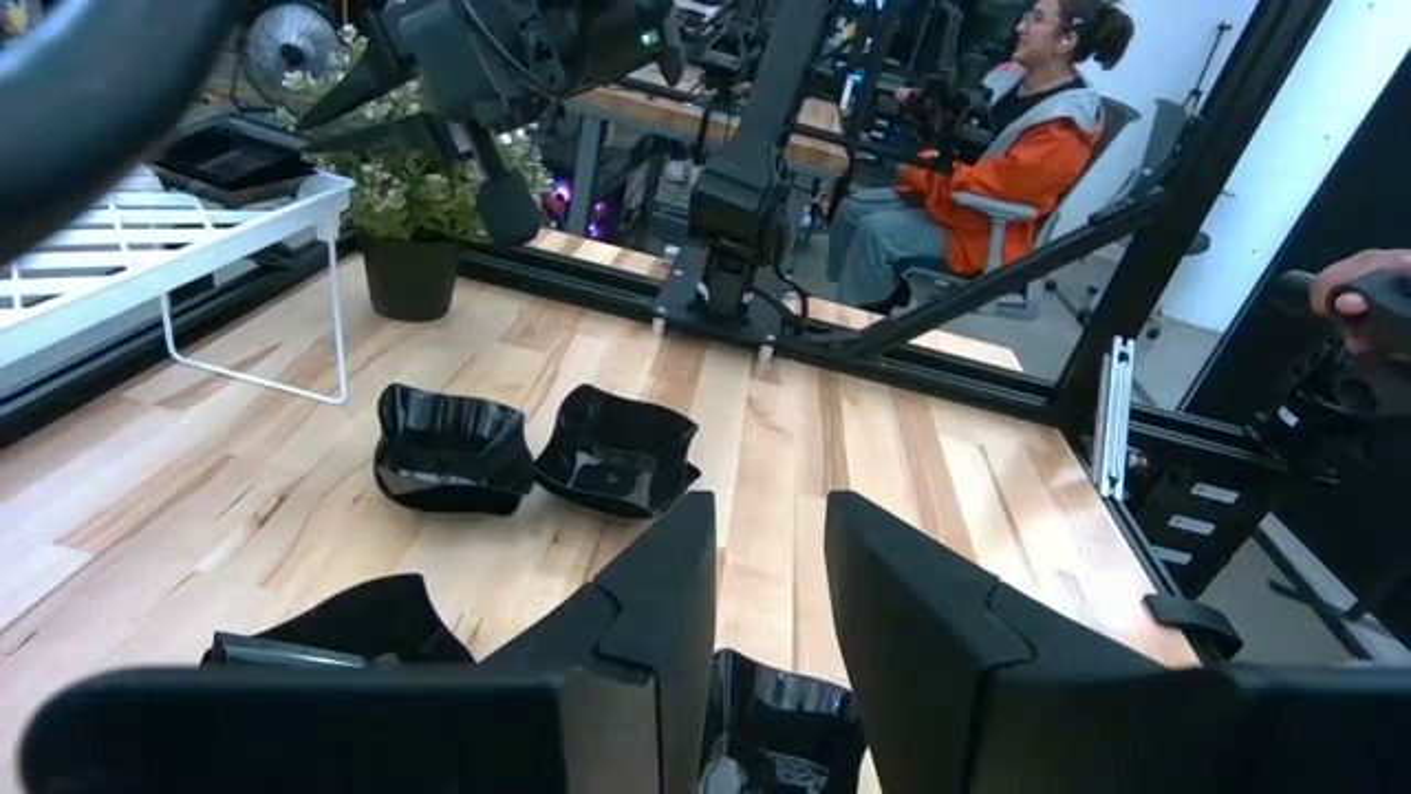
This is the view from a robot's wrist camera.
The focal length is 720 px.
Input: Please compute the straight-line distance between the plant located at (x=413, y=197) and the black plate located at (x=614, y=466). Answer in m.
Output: Straight line: 0.238 m.
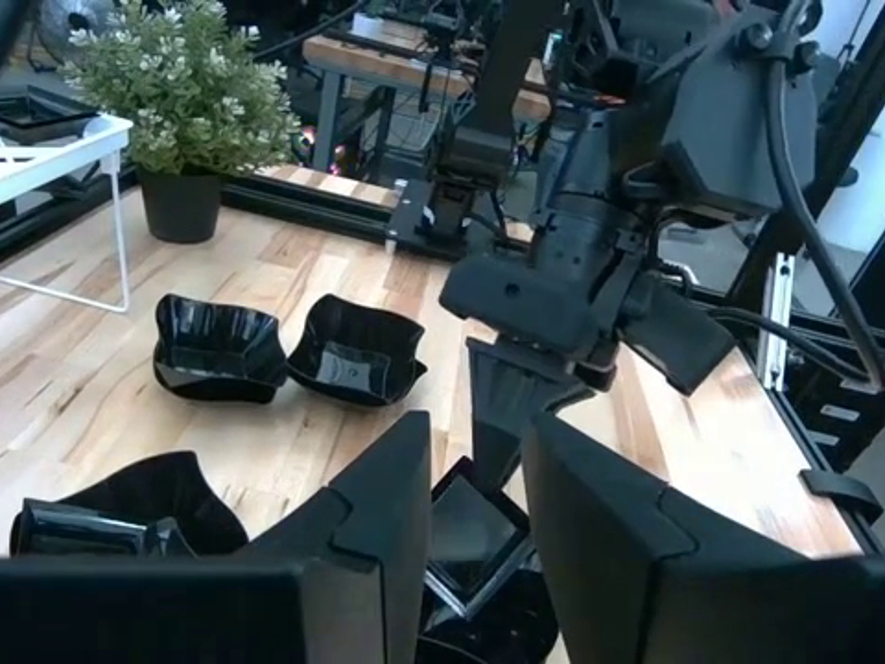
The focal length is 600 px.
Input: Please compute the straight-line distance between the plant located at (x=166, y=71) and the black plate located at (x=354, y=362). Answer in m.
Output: Straight line: 0.272 m.
